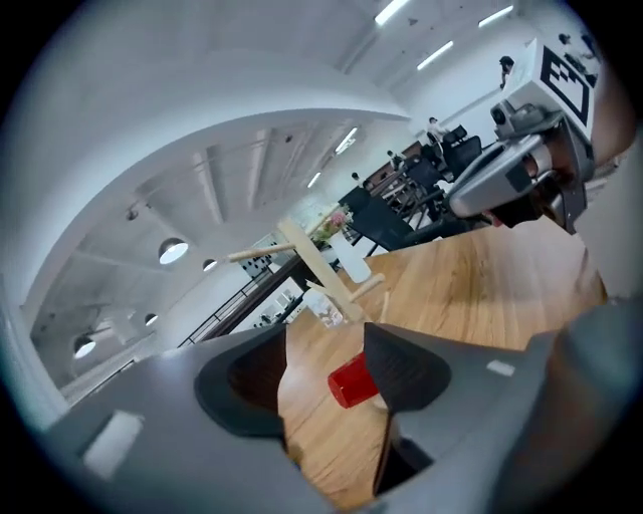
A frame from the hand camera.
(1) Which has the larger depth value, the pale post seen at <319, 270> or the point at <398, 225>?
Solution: the point at <398, 225>
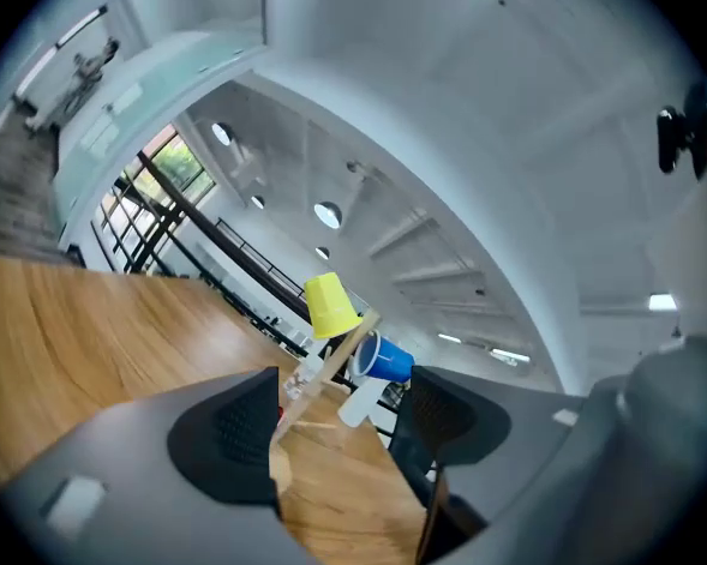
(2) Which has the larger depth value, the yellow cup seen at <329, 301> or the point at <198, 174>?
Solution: the point at <198, 174>
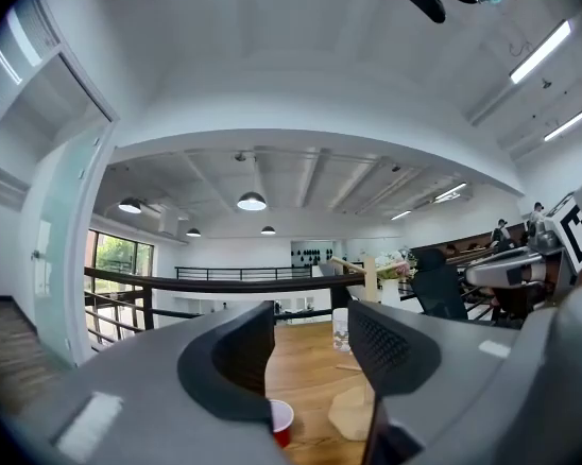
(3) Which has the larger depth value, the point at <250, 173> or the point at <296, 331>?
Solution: the point at <250, 173>
